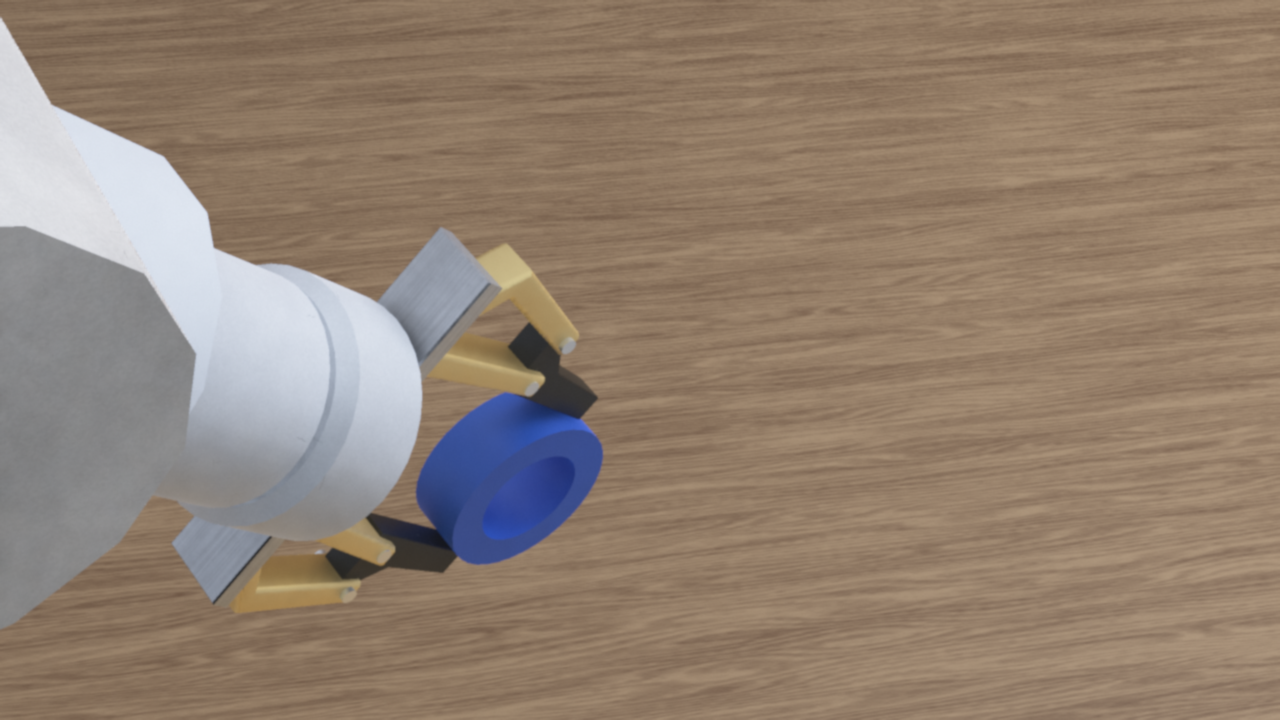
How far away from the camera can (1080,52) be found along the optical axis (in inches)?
86.02

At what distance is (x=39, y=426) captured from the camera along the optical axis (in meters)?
0.29

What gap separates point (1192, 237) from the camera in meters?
2.01

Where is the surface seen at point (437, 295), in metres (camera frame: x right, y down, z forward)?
(-0.049, -0.016, 0.441)

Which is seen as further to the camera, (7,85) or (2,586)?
(2,586)

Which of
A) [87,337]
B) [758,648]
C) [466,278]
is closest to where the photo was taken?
[87,337]

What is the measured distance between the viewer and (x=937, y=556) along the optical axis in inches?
68.00

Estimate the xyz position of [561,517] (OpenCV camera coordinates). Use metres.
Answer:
(-0.023, 0.046, 0.539)

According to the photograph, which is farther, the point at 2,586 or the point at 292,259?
the point at 292,259

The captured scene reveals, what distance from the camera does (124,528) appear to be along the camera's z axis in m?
0.33

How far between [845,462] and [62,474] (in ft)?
4.96

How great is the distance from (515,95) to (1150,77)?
754 millimetres

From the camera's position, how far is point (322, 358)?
1.327 ft

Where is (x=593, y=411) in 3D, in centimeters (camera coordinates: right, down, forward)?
(-4.6, 5.1, 180.3)

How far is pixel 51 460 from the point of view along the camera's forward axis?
30.3 cm

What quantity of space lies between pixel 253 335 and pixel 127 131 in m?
1.70

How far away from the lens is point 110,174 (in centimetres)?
33.8

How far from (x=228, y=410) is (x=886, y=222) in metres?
1.66

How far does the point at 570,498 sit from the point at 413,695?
1.11 meters

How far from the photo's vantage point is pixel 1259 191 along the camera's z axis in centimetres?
206.1

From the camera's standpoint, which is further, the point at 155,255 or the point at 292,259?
the point at 292,259

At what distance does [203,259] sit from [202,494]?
6.7cm

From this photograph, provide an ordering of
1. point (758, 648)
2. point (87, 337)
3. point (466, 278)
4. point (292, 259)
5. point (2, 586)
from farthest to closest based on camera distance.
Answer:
point (292, 259) → point (758, 648) → point (466, 278) → point (2, 586) → point (87, 337)
